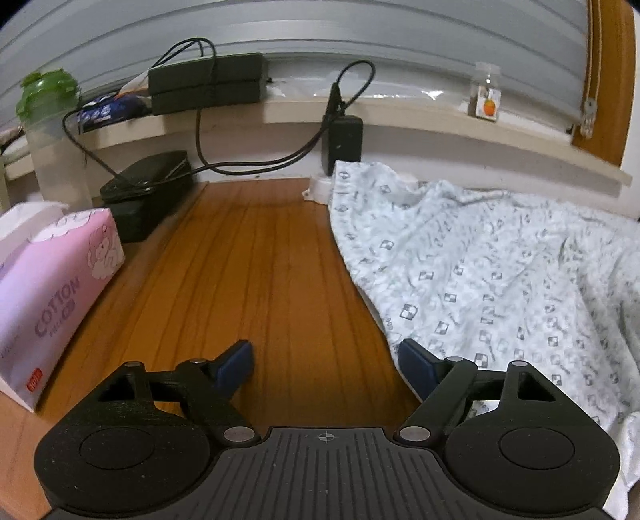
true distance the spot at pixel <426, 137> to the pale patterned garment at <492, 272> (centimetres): 25.1
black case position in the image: <148, 196>
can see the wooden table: Yes.
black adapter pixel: <342, 138>
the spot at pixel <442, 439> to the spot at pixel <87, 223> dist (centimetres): 24.6
